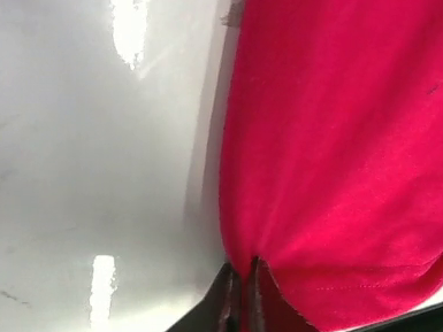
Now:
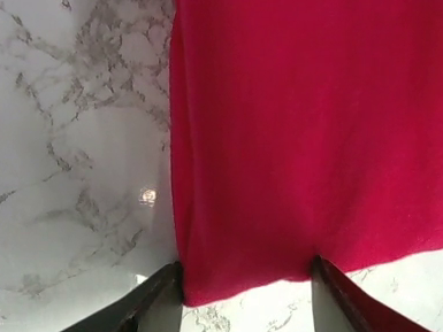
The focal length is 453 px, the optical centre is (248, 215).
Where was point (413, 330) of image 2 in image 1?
on the gripper
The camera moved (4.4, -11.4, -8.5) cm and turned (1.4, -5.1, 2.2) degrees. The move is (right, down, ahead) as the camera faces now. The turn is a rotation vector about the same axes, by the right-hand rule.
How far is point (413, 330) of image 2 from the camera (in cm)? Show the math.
Same point in image 1: it moves with the camera, so can't triangulate
Depth ≈ 8.8 cm
